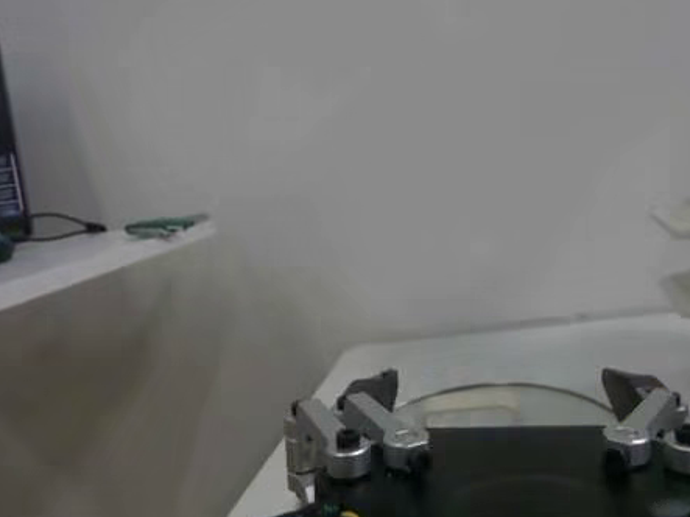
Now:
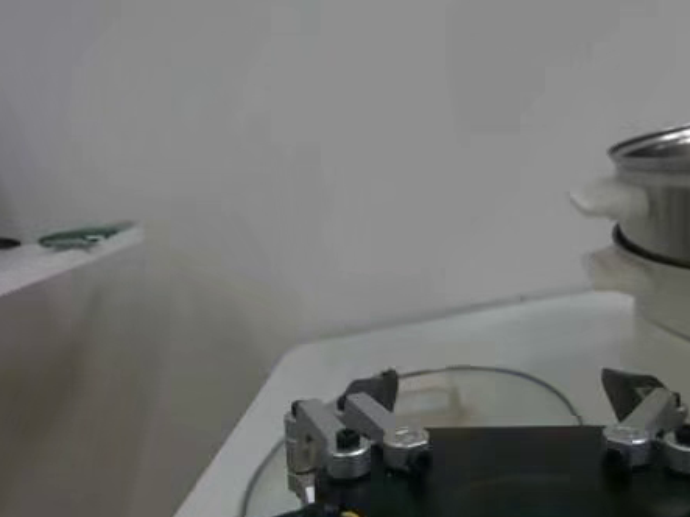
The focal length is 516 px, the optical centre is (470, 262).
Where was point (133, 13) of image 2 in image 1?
[223, 16]
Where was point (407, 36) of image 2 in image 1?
[484, 44]
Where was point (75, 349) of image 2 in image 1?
[146, 334]
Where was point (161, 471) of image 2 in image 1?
[215, 458]
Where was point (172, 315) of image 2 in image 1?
[236, 308]
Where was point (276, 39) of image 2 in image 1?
[355, 44]
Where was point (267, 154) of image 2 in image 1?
[338, 157]
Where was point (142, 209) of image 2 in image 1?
[217, 204]
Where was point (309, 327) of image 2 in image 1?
[366, 330]
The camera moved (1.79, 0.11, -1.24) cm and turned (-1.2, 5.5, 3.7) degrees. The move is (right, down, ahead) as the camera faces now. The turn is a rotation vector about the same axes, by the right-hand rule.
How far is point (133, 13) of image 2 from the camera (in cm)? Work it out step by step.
In image 1: (223, 16)
Lens distortion: small
Without the rotation = (223, 16) rotated by (1.2, -5.5, -3.7) degrees = (139, 8)
Parallax in x = 139 - 133 = 6 px, too small to triangulate
Depth by eye ~ 63.6 cm
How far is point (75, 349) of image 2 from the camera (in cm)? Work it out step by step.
In image 1: (146, 334)
Lens distortion: small
Without the rotation = (146, 334) rotated by (1.2, -5.5, -3.7) degrees = (79, 351)
Parallax in x = 79 - 75 = 4 px, too small to triangulate
Depth by eye ~ 75.4 cm
